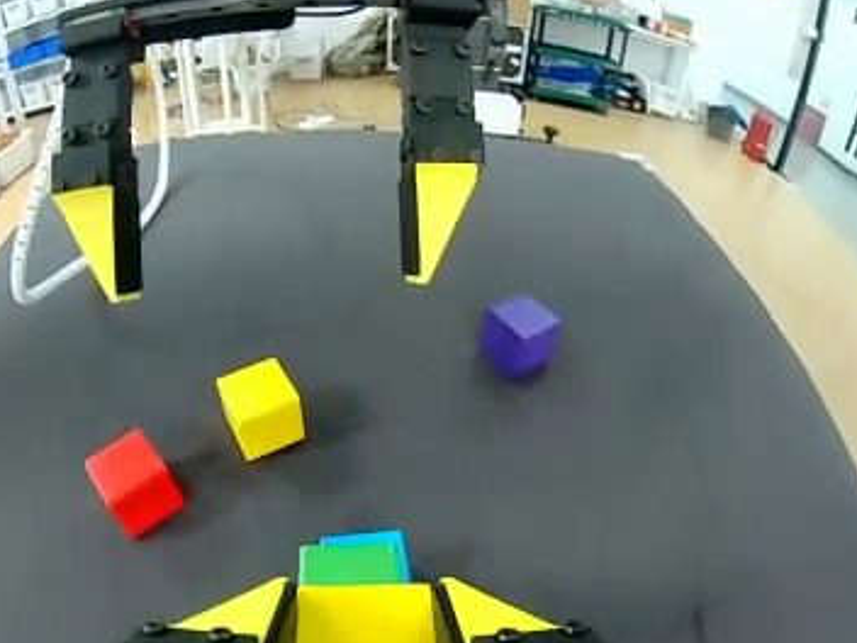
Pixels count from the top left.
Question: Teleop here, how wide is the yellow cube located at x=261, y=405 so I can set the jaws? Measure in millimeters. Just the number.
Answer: 32

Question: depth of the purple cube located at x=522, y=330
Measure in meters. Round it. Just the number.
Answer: 0.26

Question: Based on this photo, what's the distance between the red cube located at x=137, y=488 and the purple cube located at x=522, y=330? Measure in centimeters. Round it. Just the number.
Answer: 20

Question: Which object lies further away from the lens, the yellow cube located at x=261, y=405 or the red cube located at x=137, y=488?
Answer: yellow cube

